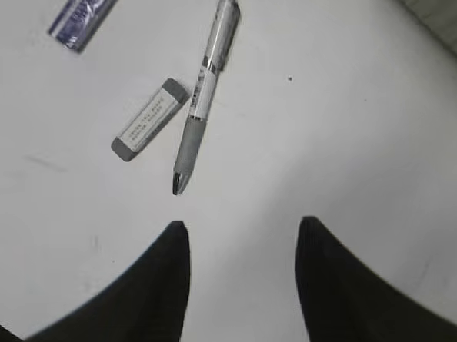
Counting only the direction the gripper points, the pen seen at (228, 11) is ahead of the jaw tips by 0.18 m.
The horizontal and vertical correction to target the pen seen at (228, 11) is 0.01 m left and 0.06 m up.
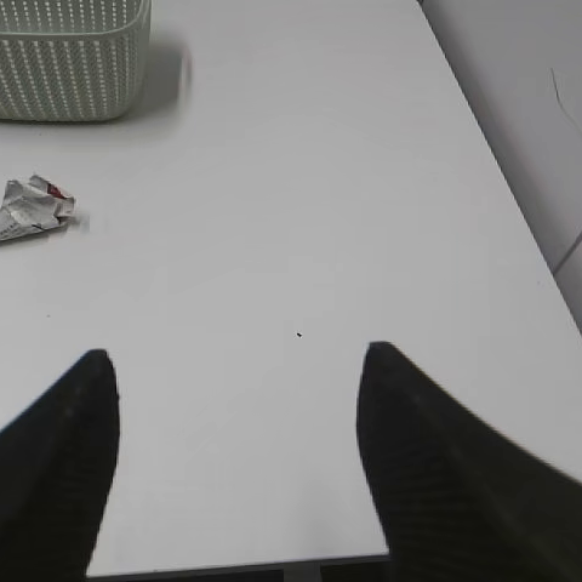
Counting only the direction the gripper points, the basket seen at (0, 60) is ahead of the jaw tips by 0.38 m.
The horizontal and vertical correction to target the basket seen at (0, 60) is 0.17 m left and 0.03 m up.
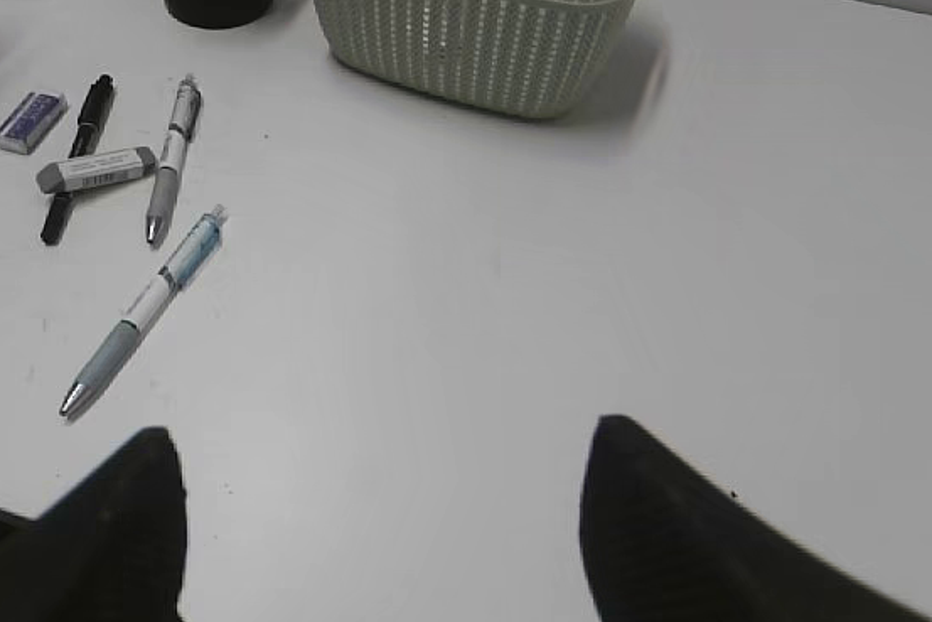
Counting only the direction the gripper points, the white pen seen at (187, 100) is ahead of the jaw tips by 0.42 m.
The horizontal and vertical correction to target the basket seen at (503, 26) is 0.07 m right and 0.03 m up.
